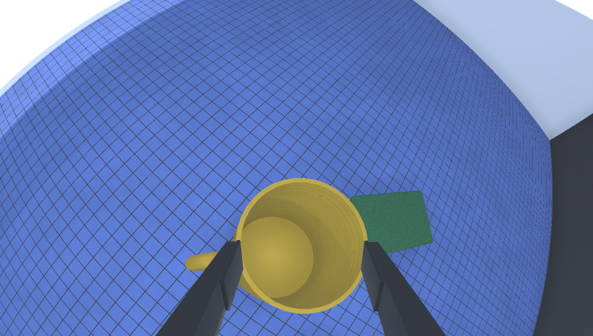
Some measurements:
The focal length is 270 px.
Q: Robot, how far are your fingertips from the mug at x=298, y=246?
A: 176 mm
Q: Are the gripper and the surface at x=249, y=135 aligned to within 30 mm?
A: nope
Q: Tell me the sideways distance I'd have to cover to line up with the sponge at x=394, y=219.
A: right 104 mm
